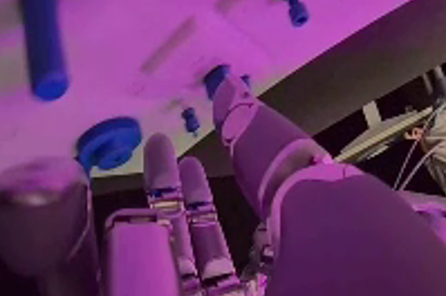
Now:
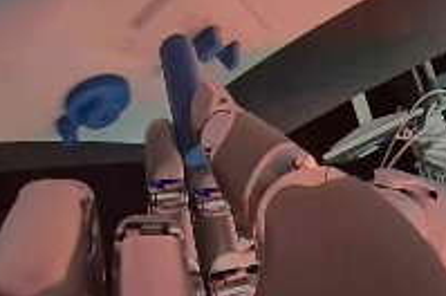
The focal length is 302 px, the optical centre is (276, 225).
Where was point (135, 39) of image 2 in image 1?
[144, 83]
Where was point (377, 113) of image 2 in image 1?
[387, 115]
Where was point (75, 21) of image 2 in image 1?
[81, 74]
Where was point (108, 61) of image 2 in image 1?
[118, 105]
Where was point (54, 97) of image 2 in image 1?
[66, 143]
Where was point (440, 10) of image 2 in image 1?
out of view
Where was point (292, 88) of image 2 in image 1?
[303, 107]
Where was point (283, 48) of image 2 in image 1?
[293, 74]
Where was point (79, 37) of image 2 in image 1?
[87, 88]
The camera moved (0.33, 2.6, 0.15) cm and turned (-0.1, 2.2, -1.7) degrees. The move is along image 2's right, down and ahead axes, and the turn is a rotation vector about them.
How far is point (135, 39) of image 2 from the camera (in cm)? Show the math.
Match in image 1: (144, 83)
Lens distortion: too large to triangulate
Estimated depth ≈ 20.7 cm
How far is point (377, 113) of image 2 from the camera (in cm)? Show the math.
Match in image 1: (387, 115)
Lens distortion: too large to triangulate
Estimated depth ≈ 166.8 cm
